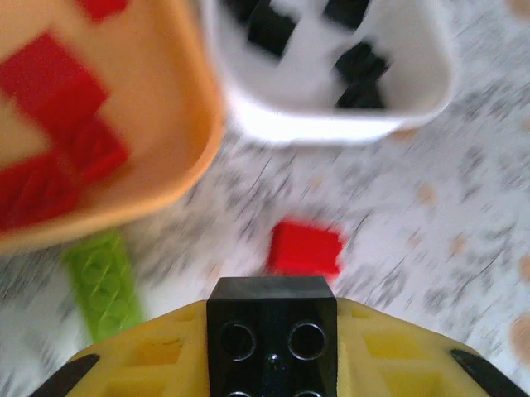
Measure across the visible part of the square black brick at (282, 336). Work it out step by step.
Real span ~ 2.9 cm
Edge pixels: (207, 336), (336, 336)
Span in pixels = 336 - 207 = 129 px
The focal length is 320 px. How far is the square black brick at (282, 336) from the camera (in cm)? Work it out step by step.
Depth = focal length * real span / span in pixels = 320 * 2.9 / 129 = 7.2 cm
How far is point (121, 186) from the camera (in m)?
0.210
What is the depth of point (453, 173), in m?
0.269
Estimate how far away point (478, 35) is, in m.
0.312
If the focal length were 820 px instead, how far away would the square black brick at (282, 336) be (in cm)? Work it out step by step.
Depth = focal length * real span / span in pixels = 820 * 2.9 / 129 = 18.4 cm
